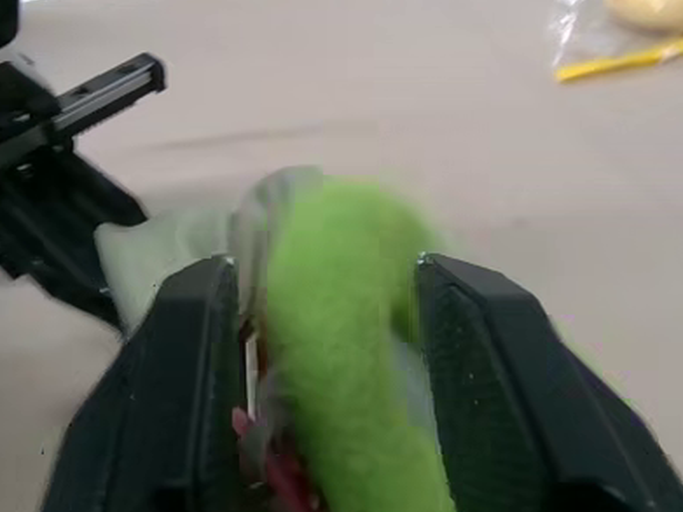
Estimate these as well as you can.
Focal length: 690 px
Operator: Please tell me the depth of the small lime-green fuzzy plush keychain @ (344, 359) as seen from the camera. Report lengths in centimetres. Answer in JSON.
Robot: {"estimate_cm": 11.2}
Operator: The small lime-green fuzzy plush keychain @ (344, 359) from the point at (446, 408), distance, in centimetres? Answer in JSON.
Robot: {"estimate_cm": 2.4}
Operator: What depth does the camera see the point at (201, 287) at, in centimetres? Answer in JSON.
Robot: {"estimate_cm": 8.3}
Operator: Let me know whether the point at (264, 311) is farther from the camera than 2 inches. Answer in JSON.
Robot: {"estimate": true}
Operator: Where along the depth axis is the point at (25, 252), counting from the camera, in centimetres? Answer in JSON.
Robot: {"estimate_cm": 18.3}
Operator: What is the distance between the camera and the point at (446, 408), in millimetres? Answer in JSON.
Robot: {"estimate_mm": 91}
